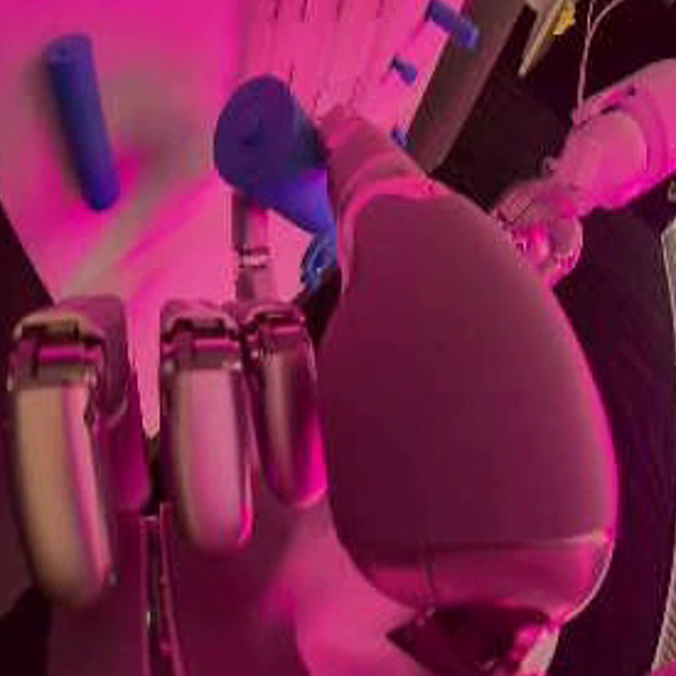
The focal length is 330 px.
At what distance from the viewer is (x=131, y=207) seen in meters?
0.125

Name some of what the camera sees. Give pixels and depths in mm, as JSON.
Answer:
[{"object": "blue cylinder", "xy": [79, 114], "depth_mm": 67}]

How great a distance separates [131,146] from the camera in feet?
0.345

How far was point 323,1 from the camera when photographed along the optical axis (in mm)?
111

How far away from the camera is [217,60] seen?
0.111m

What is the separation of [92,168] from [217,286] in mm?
156

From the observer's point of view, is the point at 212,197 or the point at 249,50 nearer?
the point at 249,50

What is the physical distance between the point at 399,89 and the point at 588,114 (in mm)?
260

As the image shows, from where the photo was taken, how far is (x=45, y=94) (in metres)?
0.065

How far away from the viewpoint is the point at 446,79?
38.1 centimetres

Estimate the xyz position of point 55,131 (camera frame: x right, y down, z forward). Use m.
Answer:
(-0.093, -0.050, 0.075)

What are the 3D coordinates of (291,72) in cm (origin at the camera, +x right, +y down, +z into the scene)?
(-2.2, -9.9, 13.3)

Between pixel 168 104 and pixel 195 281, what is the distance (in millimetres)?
114

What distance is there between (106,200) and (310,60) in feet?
0.349

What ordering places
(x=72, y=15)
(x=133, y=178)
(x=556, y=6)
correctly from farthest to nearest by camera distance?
(x=556, y=6), (x=133, y=178), (x=72, y=15)

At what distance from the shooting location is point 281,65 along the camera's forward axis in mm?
125

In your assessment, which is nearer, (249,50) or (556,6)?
(249,50)

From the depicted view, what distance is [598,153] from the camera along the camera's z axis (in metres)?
0.279
